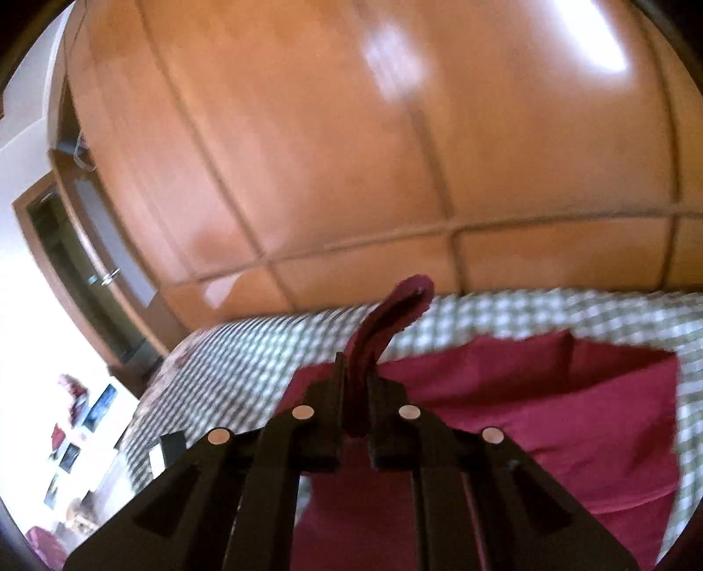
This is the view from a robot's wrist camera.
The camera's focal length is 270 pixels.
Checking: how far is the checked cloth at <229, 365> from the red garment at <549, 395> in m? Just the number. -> 0.612
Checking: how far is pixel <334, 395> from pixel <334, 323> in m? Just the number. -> 0.423
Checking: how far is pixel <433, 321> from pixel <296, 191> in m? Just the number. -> 0.295
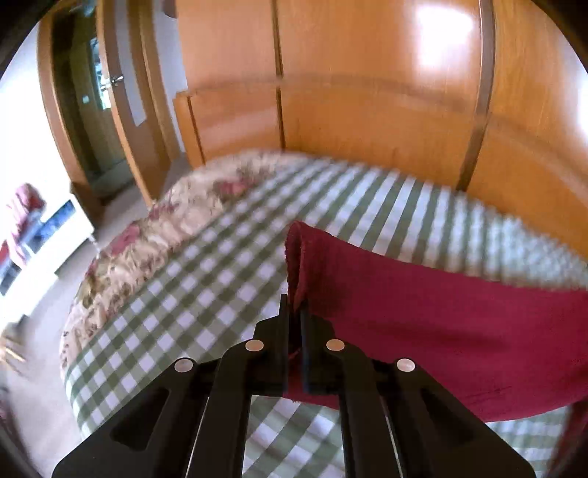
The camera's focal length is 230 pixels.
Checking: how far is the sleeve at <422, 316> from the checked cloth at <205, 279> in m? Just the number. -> 0.204
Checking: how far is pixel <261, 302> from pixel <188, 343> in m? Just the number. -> 0.077
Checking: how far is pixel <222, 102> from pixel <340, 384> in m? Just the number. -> 0.503
